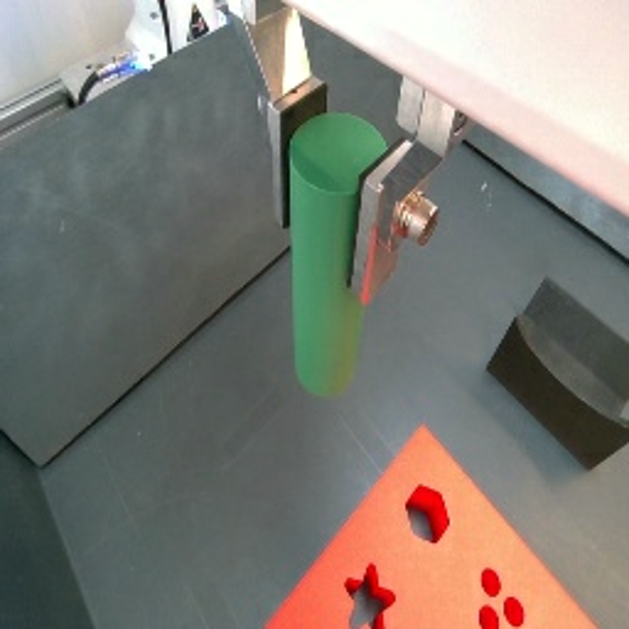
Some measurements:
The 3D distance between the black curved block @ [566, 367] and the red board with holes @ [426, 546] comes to 24 centimetres.
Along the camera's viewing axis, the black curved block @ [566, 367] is 42 centimetres out.
